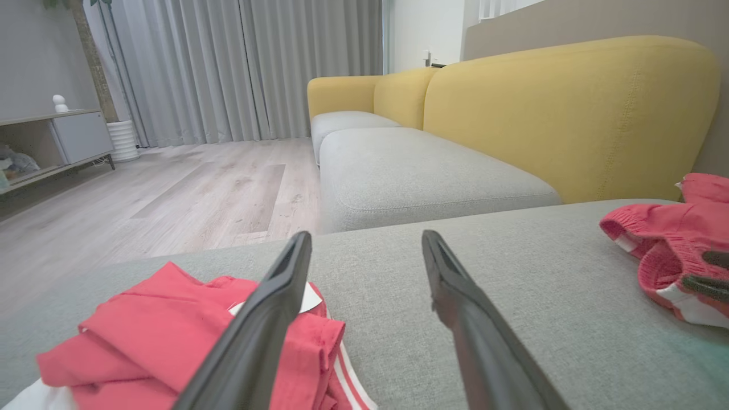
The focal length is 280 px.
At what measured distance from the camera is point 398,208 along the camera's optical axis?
1.944ft

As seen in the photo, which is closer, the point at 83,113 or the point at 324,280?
the point at 324,280

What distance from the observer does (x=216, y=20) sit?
2.83 metres

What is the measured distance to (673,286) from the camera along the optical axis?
207 millimetres

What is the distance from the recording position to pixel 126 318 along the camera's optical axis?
7.70 inches

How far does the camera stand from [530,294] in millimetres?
255

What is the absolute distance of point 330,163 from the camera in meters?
0.94

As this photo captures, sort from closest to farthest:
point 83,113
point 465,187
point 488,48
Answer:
point 465,187, point 488,48, point 83,113

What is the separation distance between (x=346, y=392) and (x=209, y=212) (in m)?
1.47

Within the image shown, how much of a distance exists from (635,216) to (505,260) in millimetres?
140

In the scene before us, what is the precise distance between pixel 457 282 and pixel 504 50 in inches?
64.79

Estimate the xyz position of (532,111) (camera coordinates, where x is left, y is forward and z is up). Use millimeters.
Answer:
(-489, 803, 311)

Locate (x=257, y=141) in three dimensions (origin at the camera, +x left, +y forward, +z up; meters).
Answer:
(1.263, 3.261, 0.896)

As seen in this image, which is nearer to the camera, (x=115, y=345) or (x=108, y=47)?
(x=115, y=345)

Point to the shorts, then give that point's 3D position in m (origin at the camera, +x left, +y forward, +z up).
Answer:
[667, 250], at (-0.280, 0.245, -0.031)

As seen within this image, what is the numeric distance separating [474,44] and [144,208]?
2060 millimetres

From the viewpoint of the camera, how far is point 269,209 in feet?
4.69

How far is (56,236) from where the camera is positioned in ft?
3.97
